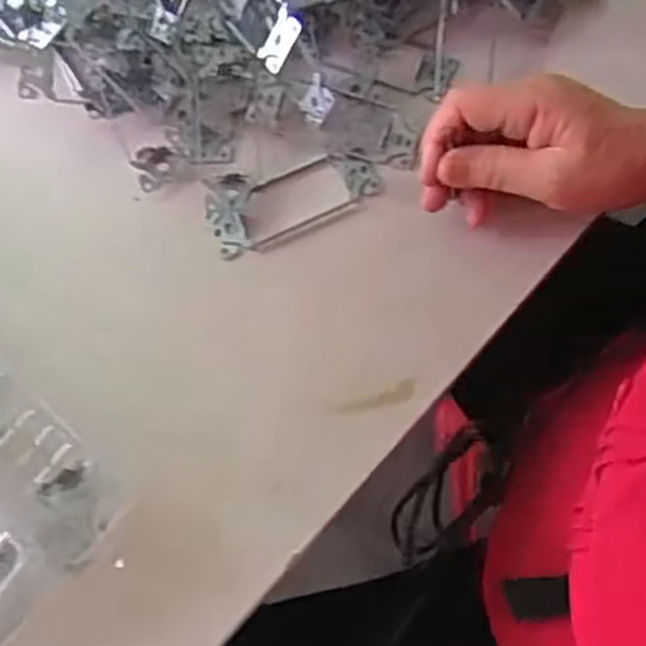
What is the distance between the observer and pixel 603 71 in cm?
51.5

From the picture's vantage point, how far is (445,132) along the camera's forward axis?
440mm

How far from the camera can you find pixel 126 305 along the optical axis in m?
0.48

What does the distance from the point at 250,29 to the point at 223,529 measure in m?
0.30

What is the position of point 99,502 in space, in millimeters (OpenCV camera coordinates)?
(-116, 93, 435)

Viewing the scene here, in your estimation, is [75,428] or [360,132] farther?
[360,132]

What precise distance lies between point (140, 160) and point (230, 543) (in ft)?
0.75

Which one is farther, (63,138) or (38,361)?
(63,138)

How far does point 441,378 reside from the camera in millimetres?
468

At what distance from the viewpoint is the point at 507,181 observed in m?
0.44

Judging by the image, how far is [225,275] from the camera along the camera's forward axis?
491 mm

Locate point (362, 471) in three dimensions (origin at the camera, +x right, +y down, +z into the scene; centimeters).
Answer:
(2.2, 8.2, 46.0)

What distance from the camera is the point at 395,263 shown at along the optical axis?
48.3 centimetres

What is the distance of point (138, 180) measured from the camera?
1.642 feet

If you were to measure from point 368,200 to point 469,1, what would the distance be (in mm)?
142

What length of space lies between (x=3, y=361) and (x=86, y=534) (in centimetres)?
10.2

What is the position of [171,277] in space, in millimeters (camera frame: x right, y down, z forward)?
(-89, -27, 490)

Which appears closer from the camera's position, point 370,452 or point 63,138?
point 370,452

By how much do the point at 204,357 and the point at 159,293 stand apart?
0.161 ft

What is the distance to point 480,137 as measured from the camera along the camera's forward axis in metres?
0.44

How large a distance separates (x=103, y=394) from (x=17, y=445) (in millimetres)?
50
